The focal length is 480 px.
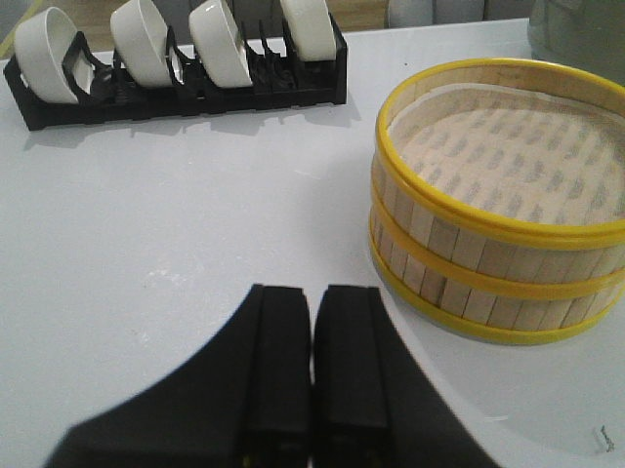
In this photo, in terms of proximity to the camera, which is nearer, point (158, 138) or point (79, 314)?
point (79, 314)

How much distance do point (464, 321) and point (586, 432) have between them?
10.4 centimetres

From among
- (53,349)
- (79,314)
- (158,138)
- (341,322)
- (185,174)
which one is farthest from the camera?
(158,138)

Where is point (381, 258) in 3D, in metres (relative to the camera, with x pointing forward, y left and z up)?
(0.417, -0.059, -0.041)

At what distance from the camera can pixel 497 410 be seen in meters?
0.335

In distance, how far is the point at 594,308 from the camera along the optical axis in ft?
1.167

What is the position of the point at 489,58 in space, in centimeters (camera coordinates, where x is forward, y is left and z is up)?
(43.8, -16.0, 14.0)

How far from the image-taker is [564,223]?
13.36 inches

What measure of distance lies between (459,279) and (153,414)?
30.3cm

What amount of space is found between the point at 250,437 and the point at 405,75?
0.693 metres

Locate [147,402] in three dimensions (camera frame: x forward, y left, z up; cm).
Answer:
(7.0, 2.4, -2.8)

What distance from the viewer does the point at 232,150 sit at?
0.569 m

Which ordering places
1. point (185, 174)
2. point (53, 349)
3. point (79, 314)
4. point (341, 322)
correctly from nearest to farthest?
point (341, 322) < point (53, 349) < point (79, 314) < point (185, 174)

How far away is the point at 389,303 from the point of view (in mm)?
403

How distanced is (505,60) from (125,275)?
0.391 metres

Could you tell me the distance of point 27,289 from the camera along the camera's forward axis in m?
0.418

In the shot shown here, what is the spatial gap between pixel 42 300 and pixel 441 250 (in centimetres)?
33.1

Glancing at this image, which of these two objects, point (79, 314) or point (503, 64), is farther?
point (503, 64)

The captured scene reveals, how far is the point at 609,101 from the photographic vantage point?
0.405 m

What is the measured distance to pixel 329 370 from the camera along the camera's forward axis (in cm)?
8.4

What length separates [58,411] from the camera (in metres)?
0.337

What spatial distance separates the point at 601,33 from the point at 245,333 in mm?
691

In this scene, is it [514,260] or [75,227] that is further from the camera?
[75,227]
